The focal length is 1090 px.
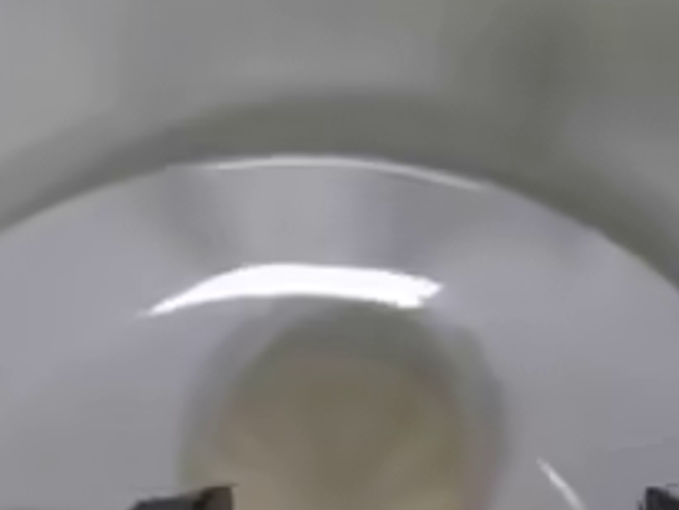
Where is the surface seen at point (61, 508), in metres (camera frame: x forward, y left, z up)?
(0.295, 0.074, -0.068)

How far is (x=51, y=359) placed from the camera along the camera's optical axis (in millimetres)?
289

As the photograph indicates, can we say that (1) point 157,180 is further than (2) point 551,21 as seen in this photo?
No

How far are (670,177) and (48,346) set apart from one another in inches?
7.22

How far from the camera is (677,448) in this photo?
0.302 m

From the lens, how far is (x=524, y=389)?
11.90 inches

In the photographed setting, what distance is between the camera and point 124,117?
310 mm

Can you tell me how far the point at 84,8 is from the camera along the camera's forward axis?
311mm

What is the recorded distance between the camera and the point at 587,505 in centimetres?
30.5

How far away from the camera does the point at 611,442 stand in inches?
11.93

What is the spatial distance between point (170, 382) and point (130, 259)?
1.39 inches

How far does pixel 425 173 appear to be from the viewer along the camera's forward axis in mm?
291

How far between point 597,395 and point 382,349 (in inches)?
2.44

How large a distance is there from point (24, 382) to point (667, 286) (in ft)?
0.572

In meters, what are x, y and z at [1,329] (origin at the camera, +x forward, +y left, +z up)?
(0.285, 0.087, -0.019)

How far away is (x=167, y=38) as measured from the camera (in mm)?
312

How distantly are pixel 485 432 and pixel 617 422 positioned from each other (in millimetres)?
37

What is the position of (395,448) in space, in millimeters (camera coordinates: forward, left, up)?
(303, -16, -54)
